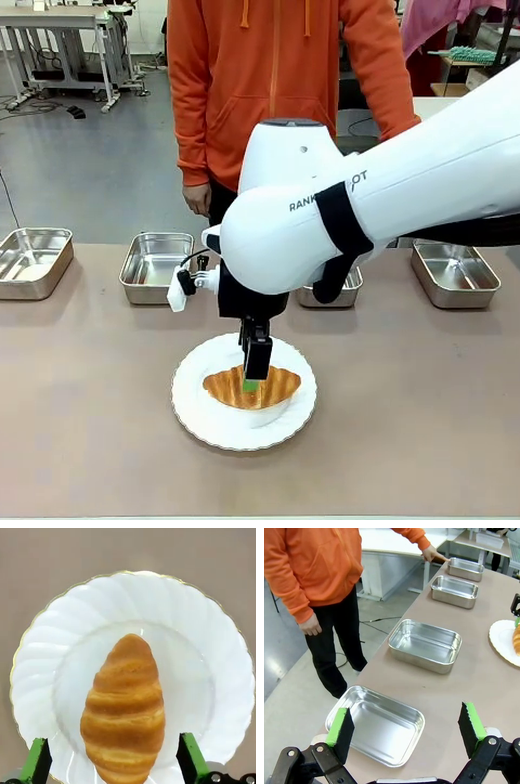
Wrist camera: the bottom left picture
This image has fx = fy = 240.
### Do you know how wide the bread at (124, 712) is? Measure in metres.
Roughly 0.063 m.

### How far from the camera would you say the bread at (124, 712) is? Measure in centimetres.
I'd say 16.4 cm.

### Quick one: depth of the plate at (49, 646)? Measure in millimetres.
Roughly 193 mm.

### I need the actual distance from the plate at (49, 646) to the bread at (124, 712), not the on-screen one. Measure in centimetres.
That's roughly 8.4 cm.

